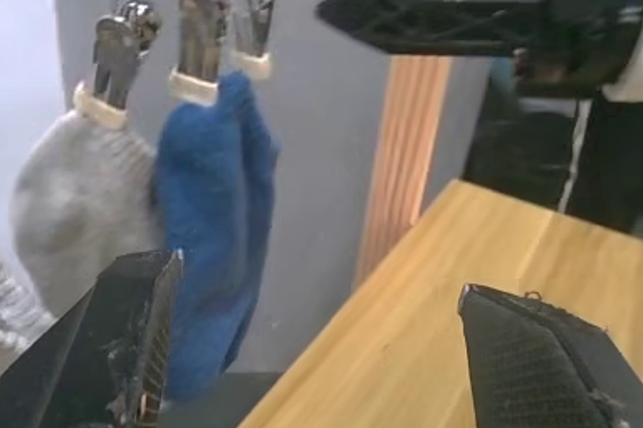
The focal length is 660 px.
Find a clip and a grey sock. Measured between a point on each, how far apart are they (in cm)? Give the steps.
Clip: at (203, 4), depth: about 25.9 cm
Grey sock: at (84, 210), depth: about 27.6 cm
Gap across the image: about 9.6 cm
Depth gap = 27.6 - 25.9 = 1.7 cm
Straight-line distance = sqrt(gap across the image^2 + depth gap^2) = sqrt(9.6^2 + 1.7^2) = 9.7 cm
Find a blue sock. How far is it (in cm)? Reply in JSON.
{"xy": [200, 146], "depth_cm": 27.6}
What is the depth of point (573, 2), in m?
0.201
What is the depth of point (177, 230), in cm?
29.9
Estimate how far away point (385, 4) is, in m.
0.214
